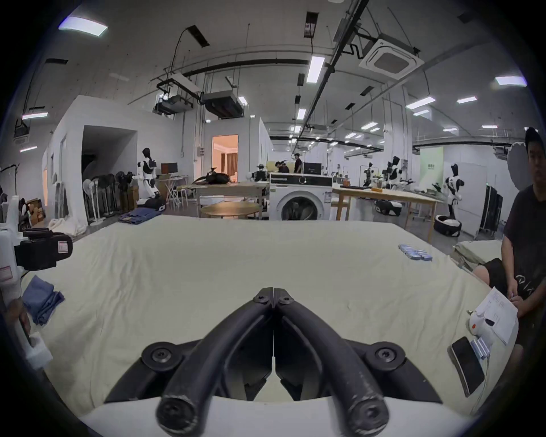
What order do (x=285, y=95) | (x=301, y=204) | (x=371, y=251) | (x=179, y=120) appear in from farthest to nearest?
(x=285, y=95) → (x=179, y=120) → (x=301, y=204) → (x=371, y=251)

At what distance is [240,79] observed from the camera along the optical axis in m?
5.287

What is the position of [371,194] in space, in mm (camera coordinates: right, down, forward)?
(980, -244, 1410)

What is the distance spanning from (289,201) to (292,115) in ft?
26.865

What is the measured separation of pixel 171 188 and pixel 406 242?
514.6 centimetres

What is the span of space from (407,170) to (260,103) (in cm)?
776.3

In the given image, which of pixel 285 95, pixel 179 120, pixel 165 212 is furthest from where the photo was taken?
pixel 285 95

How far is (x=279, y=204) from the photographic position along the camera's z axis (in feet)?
4.895

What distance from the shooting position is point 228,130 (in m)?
5.749

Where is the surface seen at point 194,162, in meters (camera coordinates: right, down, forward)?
(-2.988, -2.121, 5.461)

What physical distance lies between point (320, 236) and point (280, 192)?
2.594 feet

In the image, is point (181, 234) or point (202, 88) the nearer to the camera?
point (181, 234)

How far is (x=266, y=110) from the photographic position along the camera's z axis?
7.453 metres

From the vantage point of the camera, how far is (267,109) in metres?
7.396

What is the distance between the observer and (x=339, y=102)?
22.462ft

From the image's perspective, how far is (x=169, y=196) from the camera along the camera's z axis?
4.128 m

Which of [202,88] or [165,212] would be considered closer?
[165,212]

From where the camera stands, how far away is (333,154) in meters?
7.461

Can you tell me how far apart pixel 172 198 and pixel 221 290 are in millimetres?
4558

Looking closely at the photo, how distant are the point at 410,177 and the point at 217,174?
6.646 meters

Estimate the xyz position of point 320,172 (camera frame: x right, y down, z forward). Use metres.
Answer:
(2.370, -2.330, 7.697)

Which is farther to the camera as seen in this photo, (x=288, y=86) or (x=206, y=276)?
(x=288, y=86)

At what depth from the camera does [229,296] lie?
1.167ft
